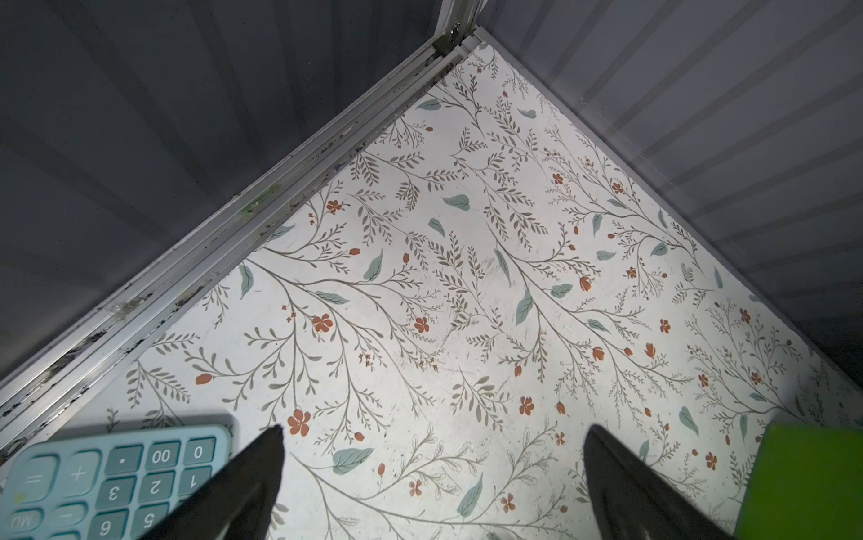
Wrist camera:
The teal calculator at <88, 488> is positioned to the gripper's left.
Per the wrist feed, pointing the jaws at the teal calculator at <88, 488> needs a move down.
Only counting the approach direction, the teal calculator at <88, 488> is forward of the fingertip plane by 2.1 inches.
